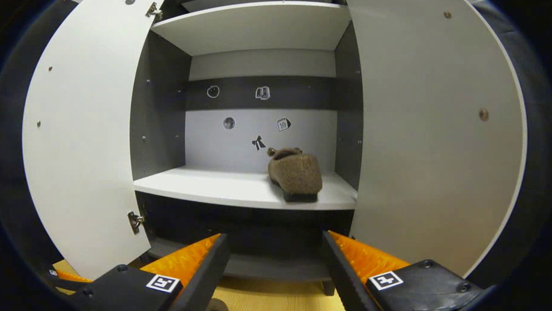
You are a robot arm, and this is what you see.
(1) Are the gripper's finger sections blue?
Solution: No, they're orange and black.
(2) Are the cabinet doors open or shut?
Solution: Open.
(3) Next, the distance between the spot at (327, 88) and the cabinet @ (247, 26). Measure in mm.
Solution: 316
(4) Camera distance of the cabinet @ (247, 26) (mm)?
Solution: 395
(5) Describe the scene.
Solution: A white and dark cabinet stands in front of a gripper with orange and black fingers. A brown, rounded object with a dark base sits on a white shelf, and small stickers or drawings decorate the back panel.
